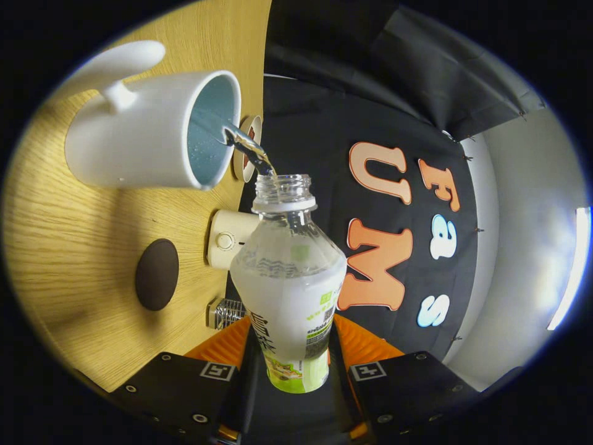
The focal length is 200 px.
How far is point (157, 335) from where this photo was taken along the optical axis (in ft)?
0.56

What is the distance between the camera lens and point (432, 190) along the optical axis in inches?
31.61

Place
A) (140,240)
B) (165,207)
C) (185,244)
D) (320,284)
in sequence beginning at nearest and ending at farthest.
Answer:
(320,284)
(140,240)
(165,207)
(185,244)

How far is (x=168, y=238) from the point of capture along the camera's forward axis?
0.719 ft

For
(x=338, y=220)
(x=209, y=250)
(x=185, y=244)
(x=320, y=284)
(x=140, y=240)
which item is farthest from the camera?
(x=338, y=220)

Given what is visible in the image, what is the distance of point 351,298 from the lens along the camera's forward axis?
61.6 centimetres

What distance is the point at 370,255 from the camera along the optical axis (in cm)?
65.6

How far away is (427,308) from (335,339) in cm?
87.7

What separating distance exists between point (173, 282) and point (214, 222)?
14.6cm

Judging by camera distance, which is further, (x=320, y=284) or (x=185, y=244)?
(x=185, y=244)

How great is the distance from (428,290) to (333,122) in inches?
36.29

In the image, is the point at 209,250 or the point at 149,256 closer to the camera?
the point at 149,256

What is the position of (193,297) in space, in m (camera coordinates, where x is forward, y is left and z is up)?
(0.290, 0.176, -0.145)

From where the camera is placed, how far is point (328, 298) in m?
0.09

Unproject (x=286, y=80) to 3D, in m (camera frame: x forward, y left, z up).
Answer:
(0.759, 0.045, 0.811)

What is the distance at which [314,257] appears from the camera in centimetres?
8.4

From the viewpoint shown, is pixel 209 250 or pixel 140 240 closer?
pixel 140 240

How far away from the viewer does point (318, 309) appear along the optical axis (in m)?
0.08

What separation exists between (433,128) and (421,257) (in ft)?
3.17

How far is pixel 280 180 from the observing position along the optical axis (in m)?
0.09

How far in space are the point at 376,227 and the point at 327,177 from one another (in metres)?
0.27

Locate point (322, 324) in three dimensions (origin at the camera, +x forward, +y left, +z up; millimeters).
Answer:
(92, -14, -61)
